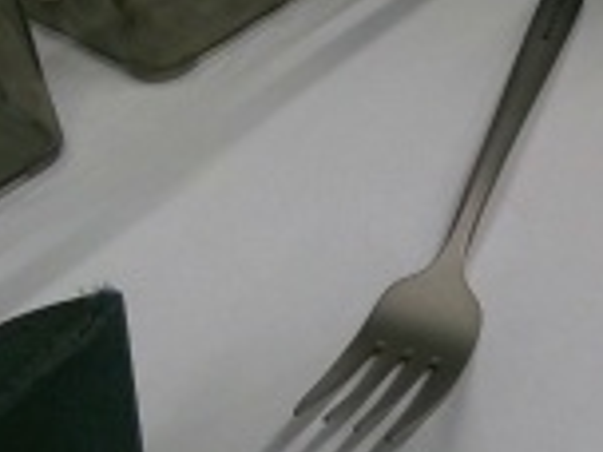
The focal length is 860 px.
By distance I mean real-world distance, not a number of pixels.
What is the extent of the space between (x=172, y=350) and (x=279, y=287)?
0.027m

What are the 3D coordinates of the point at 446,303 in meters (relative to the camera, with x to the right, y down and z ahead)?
(0.032, 0.017, 0.187)

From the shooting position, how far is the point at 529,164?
21.8 centimetres

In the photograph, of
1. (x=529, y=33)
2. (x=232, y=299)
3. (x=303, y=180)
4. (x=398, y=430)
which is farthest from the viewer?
(x=529, y=33)

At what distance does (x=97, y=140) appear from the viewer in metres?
0.235

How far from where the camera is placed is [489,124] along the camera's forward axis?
228 mm

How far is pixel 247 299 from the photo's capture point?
193 mm

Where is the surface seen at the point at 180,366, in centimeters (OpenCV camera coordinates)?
(-2.3, 2.9, 18.1)

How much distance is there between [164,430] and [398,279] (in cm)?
5.9

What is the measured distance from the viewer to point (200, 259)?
0.665ft

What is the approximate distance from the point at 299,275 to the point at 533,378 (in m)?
0.058

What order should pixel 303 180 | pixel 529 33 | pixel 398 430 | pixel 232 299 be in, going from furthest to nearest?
1. pixel 529 33
2. pixel 303 180
3. pixel 232 299
4. pixel 398 430

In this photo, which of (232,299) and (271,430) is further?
(232,299)

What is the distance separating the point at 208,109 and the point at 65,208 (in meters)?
0.047

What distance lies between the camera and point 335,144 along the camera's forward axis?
0.228 meters

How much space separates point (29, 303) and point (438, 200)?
0.094m

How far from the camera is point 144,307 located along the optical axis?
0.635ft

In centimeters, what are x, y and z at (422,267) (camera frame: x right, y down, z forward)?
(2.8, 1.0, 19.6)

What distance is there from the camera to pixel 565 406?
0.165 metres

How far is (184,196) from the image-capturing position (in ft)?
0.715

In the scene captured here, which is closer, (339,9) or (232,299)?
(232,299)

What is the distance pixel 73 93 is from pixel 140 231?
58 millimetres

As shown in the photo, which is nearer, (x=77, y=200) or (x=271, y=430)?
(x=271, y=430)
